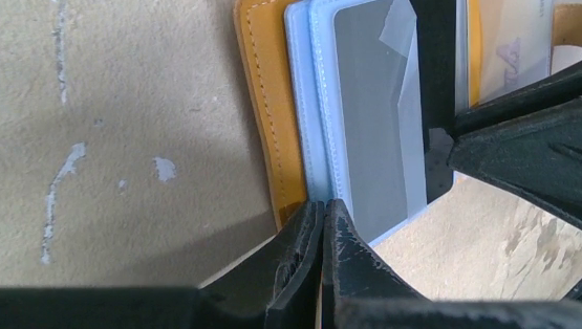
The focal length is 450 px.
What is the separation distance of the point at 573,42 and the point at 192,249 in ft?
0.645

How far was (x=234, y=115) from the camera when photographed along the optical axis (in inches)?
5.09

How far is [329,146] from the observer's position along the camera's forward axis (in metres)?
0.139

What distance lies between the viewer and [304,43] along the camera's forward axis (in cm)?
12.3

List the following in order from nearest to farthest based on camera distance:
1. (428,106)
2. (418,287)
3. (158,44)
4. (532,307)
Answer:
(532,307) < (158,44) < (428,106) < (418,287)

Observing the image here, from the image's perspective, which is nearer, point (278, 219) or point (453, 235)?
point (278, 219)

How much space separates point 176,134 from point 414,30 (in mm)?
82

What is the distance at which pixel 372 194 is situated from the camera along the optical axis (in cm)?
15.8

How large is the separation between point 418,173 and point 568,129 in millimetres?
54

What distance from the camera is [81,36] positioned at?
0.103m

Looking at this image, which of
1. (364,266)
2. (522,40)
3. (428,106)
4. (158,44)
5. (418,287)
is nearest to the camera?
(364,266)

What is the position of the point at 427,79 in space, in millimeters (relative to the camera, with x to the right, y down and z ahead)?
(48, -30, 153)

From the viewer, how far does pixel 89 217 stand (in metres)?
0.118

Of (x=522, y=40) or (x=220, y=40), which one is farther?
(x=522, y=40)

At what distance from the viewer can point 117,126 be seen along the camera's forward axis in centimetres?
11.3

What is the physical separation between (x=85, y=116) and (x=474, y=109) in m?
0.133

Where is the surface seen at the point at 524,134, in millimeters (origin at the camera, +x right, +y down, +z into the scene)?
(80, -10, 146)

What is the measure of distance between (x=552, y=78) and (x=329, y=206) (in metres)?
0.098

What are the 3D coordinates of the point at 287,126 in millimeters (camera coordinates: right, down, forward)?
(0, -11, 133)

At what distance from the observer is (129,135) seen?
0.380 feet

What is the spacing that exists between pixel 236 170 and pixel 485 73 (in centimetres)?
10.8

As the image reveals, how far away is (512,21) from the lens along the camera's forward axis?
0.172m

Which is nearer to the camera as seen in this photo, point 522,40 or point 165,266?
point 165,266
